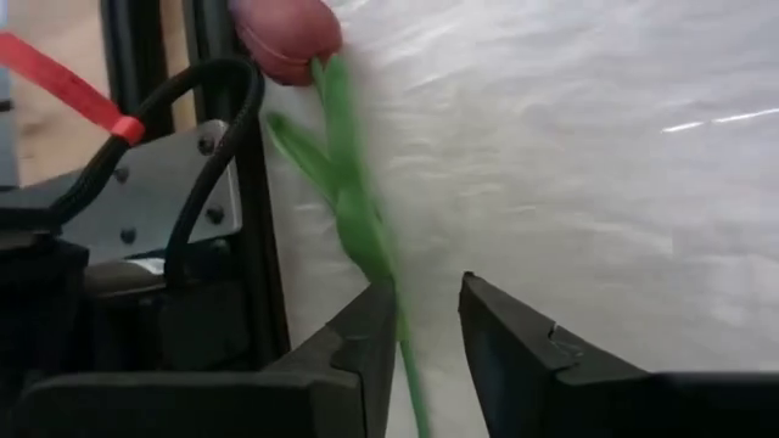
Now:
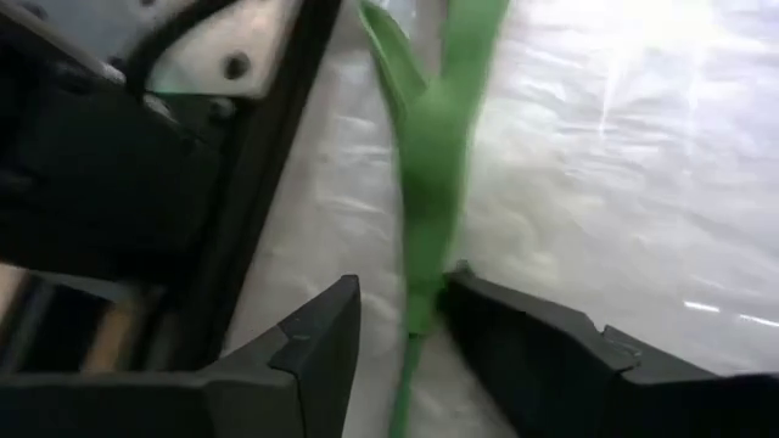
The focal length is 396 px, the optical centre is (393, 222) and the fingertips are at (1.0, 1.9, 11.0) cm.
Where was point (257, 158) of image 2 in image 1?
[259, 268]
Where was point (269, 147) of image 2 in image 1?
[263, 256]
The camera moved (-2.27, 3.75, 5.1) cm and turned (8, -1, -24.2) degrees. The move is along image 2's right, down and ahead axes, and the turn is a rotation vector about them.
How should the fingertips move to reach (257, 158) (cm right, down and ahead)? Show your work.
In image 1: (259, 268)
Lens distortion: small
Corrected for the turn = (259, 268) rotated by (-8, 1, 24.2) degrees = (246, 264)
Parallax in y = 264 − 158 = 106 px
Pixels from centre = 264 − 222 = 42 px
Depth = (focal length × move down − pixels from centre × move ahead) ÷ parallax = (396 × 3.75 − 42 × 5.1) ÷ 106 = (1485 − 214.2) ÷ 106 = 1270.8 ÷ 106 = 12.0 cm
Right of the camera = (x − centre x) × depth ÷ focal length = (257 − 393) × 12.0 ÷ 396 = -4.1 cm
Down from the camera = (y − centre y) × depth ÷ focal length = (158 − 222) × 12.0 ÷ 396 = -1.9 cm
From the fingertips = (right, down, depth) − fingertips = (-4.1, -1.9, 12.0) − (1.0, 1.9, 11.0) = (-5.1, -3.8, 1.0) cm
Between the fingers? no
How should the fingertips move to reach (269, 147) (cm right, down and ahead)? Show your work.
In image 1: (263, 256)
Lens distortion: small
Corrected for the turn = (263, 256) rotated by (-8, 1, 24.2) degrees = (255, 255)
Parallax in y = 255 − 147 = 108 px
Pixels from centre = 255 − 222 = 33 px
Depth = (focal length × move down − pixels from centre × move ahead) ÷ parallax = (396 × 3.75 − 33 × 5.1) ÷ 108 = (1485 − 168.3) ÷ 108 = 1316.7 ÷ 108 = 12.2 cm
Right of the camera = (x − centre x) × depth ÷ focal length = (269 − 393) × 12.2 ÷ 396 = -3.8 cm
Down from the camera = (y − centre y) × depth ÷ focal length = (147 − 222) × 12.2 ÷ 396 = -2.3 cm
From the fingertips = (right, down, depth) − fingertips = (-3.8, -2.3, 12.2) − (1.0, 1.9, 11.0) = (-4.8, -4.2, 1.2) cm
Between the fingers? no
